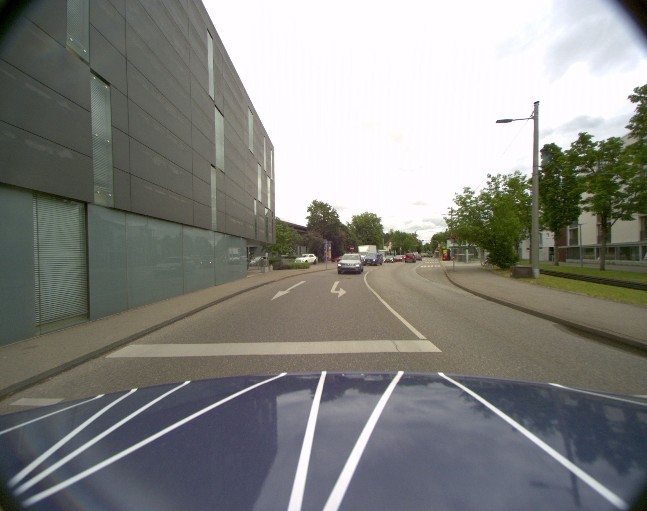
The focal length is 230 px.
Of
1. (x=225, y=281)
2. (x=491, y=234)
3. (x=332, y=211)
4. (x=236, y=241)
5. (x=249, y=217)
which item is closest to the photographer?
(x=225, y=281)

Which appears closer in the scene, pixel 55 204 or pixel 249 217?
pixel 55 204

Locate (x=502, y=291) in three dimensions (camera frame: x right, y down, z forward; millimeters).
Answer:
(7352, 1394, 9399)

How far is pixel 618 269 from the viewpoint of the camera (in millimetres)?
18248

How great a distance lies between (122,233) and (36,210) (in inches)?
71.9

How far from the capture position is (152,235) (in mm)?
7346

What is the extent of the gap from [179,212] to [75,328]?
4717 millimetres

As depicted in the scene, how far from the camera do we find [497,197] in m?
15.4

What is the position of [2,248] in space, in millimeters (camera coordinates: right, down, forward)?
(-5663, -167, 3995)

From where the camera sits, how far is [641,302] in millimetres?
6996

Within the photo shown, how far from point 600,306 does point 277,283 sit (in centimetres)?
1267

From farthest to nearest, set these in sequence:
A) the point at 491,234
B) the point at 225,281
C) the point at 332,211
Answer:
1. the point at 332,211
2. the point at 491,234
3. the point at 225,281

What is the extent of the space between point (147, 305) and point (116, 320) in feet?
3.91

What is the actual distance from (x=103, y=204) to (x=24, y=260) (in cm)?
209

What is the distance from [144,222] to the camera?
23.2 feet

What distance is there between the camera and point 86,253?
212 inches

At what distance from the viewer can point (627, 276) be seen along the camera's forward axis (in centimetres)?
1381

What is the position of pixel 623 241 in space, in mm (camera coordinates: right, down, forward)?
(31648, -1745, 24048)

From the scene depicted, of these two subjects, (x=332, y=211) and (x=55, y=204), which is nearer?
(x=55, y=204)

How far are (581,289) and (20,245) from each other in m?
17.2

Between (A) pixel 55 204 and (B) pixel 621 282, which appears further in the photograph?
(B) pixel 621 282

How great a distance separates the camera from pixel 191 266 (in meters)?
9.51

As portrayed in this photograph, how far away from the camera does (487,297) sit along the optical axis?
27.5 feet
